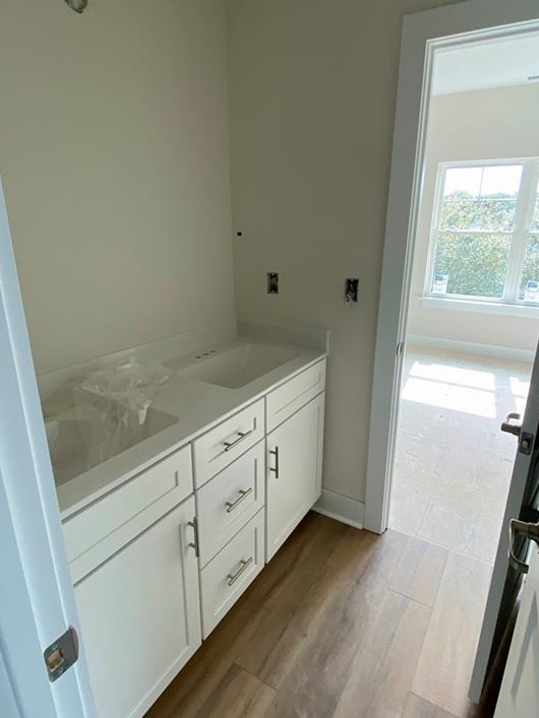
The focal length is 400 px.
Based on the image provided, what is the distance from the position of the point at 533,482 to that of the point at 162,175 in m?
1.72

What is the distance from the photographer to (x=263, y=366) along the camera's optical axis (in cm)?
198

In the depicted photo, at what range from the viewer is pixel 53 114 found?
4.12 ft

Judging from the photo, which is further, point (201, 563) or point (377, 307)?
point (377, 307)

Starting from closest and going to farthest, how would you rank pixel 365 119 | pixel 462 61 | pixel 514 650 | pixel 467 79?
1. pixel 514 650
2. pixel 365 119
3. pixel 462 61
4. pixel 467 79

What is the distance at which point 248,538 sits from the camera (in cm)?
157

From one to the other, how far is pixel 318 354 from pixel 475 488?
4.41 feet

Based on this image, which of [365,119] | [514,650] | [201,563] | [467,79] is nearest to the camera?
[514,650]

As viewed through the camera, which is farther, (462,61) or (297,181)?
(462,61)

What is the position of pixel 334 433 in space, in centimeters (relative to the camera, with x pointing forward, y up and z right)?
(206, -38, 33)

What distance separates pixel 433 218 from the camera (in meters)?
4.84

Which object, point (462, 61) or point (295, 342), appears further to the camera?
point (462, 61)

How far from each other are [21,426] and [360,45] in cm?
181

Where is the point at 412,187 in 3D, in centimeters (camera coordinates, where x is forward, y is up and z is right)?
(154, 68, 56)

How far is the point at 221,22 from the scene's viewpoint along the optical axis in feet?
5.81

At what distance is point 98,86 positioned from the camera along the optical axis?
1.36 metres

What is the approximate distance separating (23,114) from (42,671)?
139 centimetres

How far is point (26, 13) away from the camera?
44.8 inches

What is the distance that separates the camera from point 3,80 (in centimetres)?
113

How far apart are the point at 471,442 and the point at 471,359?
7.11 ft

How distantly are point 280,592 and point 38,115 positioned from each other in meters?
1.96

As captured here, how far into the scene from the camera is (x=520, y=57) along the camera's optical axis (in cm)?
309

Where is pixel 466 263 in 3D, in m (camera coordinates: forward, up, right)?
(4.86, 1.19, 2.44)
